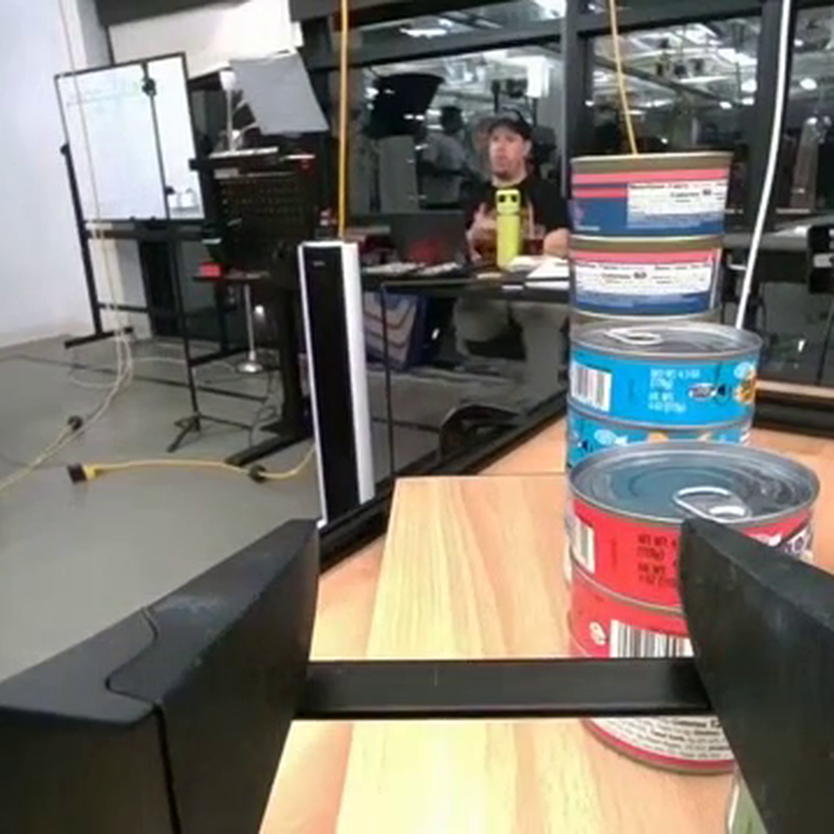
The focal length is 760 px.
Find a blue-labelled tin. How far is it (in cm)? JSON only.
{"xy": [642, 277], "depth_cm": 39.7}
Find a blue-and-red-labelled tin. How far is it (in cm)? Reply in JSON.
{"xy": [646, 196], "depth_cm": 38.2}
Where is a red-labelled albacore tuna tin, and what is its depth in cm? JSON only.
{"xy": [646, 486], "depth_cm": 27.5}
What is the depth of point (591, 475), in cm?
28.7
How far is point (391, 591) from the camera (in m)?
0.385
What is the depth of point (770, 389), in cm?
81.1
